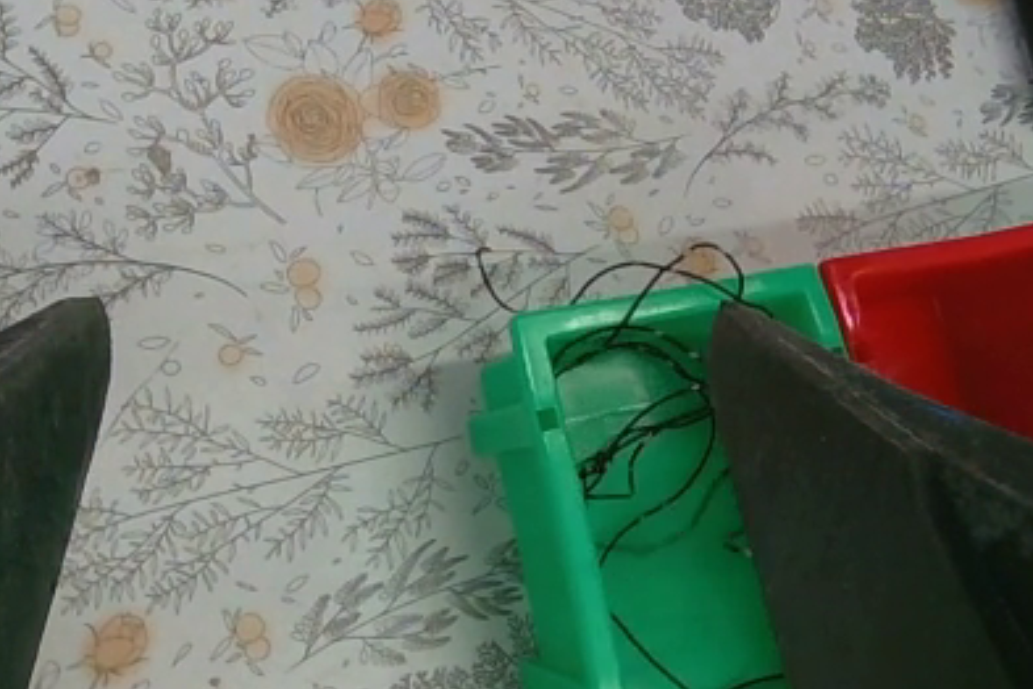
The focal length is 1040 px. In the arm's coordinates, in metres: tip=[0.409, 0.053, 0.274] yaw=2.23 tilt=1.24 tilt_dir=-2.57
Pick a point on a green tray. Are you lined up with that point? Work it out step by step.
Green tray: at (687, 590)
Where the gripper would land if lowered straight down: (255, 480)
Error right in the picture: about 0.169 m
Error up in the picture: about -0.038 m
Picture right, in the arm's axes = (cos(yaw), sin(yaw)) = (cos(2.23), sin(2.23)) = (-0.612, 0.790)
Picture up, in the arm's axes = (-sin(yaw), cos(yaw)) = (-0.790, -0.612)
Move = error right * picture right + error up * picture up = 0.169 * (-0.612, 0.790) + (-0.038) * (-0.790, -0.612) = (-0.073, 0.157) m
Target = tip + move = (0.409, 0.053) + (-0.073, 0.157) = (0.336, 0.210) m
Length of the move = sqrt((-0.073)^2 + 0.157^2) = 0.173 m
Lined up (within 0.02 m)? 0.173 >= 0.02, so no
